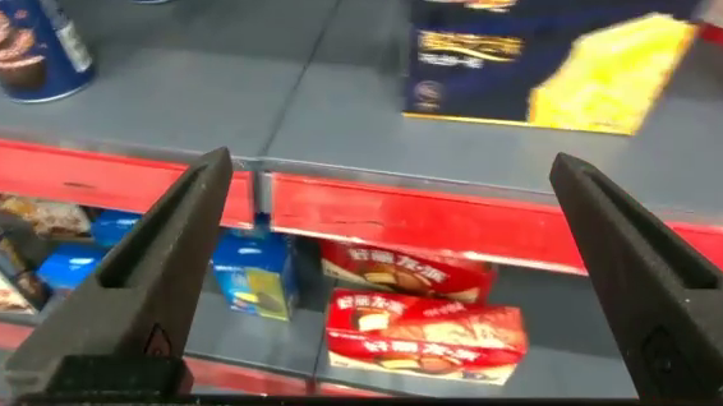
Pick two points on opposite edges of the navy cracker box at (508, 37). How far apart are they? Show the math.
True span ≈ 15.5 cm
Endpoints: (412, 33), (686, 47)
Span in the image = √((686 − 412)² + (47 − 33)²) = 274 px
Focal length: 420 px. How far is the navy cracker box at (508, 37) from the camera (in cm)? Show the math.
Distance from the camera = focal length × true span ÷ span in the image = 420 × 15.5 ÷ 274 = 23.8 cm
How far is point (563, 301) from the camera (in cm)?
61.5
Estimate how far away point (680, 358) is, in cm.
7.2
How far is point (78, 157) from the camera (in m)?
0.269
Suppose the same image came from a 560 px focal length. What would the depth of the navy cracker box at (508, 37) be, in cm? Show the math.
Distance from the camera = focal length × true span ÷ span in the image = 560 × 15.5 ÷ 274 = 31.7 cm
